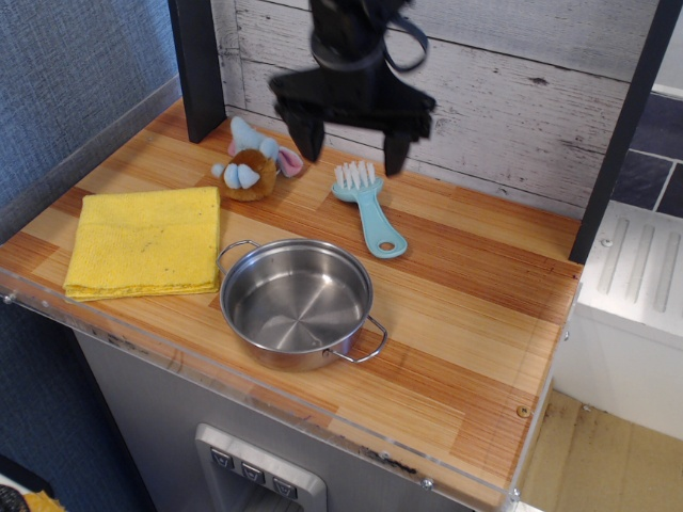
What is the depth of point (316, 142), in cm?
44.2
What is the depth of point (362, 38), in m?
0.338
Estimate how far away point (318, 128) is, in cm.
44.1
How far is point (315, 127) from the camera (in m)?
0.431
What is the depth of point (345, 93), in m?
0.376
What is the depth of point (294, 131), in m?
0.418
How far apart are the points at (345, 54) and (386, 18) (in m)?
0.029
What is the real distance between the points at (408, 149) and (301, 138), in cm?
7.0
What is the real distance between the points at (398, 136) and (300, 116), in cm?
6.3
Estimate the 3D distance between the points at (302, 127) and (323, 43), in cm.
7.3
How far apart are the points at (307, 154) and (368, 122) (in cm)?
5.5
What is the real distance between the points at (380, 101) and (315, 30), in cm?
6.3
